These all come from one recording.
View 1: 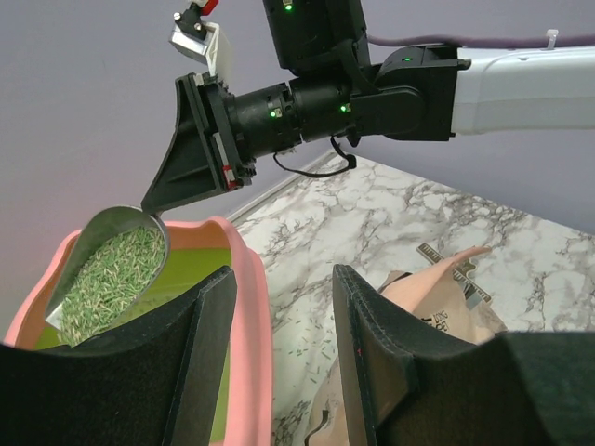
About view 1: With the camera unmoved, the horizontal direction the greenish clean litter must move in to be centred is right.
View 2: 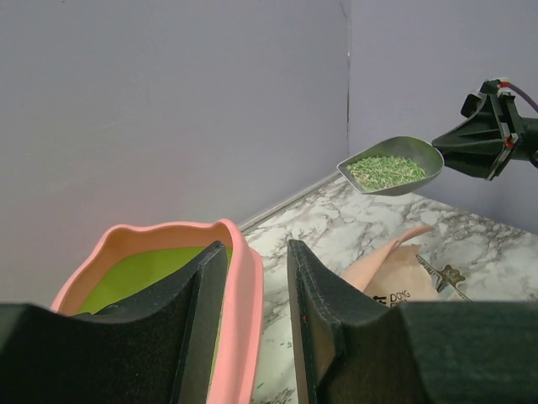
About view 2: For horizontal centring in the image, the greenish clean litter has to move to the left.
